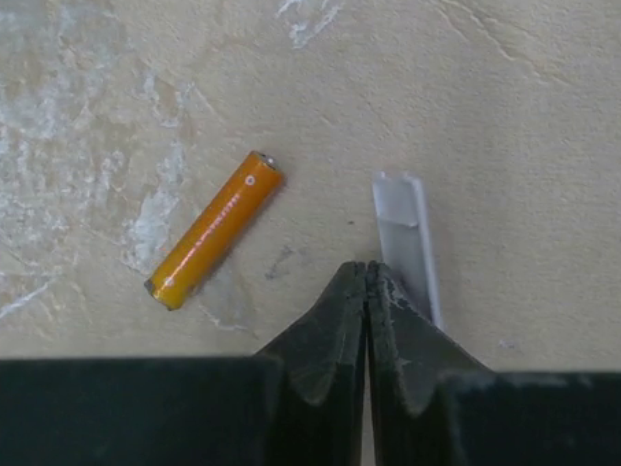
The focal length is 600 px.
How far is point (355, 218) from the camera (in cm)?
15.2
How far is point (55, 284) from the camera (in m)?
0.15
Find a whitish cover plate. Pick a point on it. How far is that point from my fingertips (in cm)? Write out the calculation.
Where the fingertips would meet: at (366, 276), depth ≈ 14.8 cm
Whitish cover plate: at (405, 232), depth ≈ 15.1 cm
Ahead = object depth - fingertip depth = 15.1 - 14.8 = 0.3 cm
Right of the fingertips ≈ 1.0 cm
Down from the fingertips ≈ -1.1 cm
Straight-line distance = sqrt(ahead^2 + right^2 + down^2) = sqrt(0.3^2 + 1.0^2 + (-1.1)^2) = 1.5 cm
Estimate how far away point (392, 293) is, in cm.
11.5
